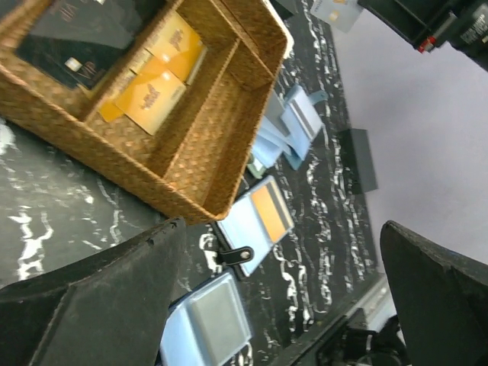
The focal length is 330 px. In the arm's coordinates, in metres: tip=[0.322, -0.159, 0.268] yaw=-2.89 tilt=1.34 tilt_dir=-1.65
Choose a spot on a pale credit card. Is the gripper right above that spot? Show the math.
Pale credit card: pixel (343, 19)
Spot straight below the gripper: (55, 253)
Offset right in the image ≈ 0.174 m
Offset up in the image ≈ 0.273 m
Image right, in the arm's axes = (cos(yaw), sin(yaw)) = (cos(-2.89), sin(-2.89)) = (-0.969, -0.249)
Image up, in the arm's axes = (-sin(yaw), cos(yaw)) = (0.249, -0.969)
Move = offset right · image right + offset up · image up = 0.174 · (-0.969, -0.249) + 0.273 · (0.249, -0.969) = (-0.101, -0.308) m
Goal = tip + move = (0.322, -0.159) + (-0.101, -0.308) = (0.221, -0.467) m
Distance to move = √((-0.101)² + (-0.308)²) = 0.324 m
Lined up (within 0.02 m)? 0.324 ≥ 0.02, so no
